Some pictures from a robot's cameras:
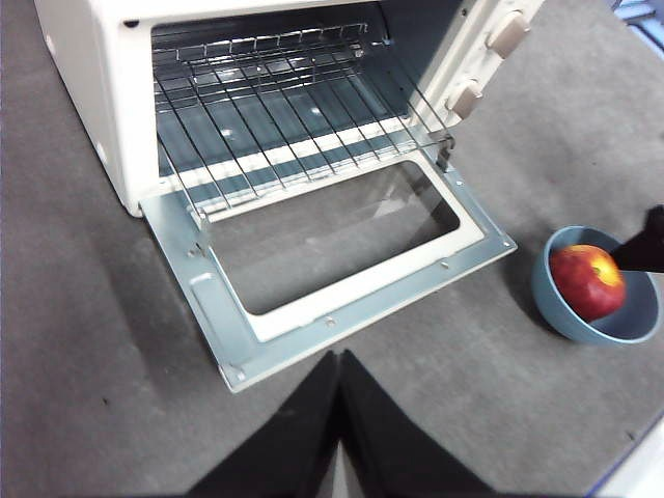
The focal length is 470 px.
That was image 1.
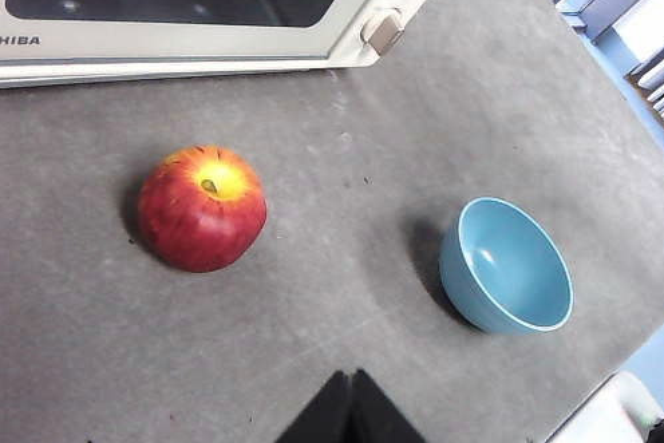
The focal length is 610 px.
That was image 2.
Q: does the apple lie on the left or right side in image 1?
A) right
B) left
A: A
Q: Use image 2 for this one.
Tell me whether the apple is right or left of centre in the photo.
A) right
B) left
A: B
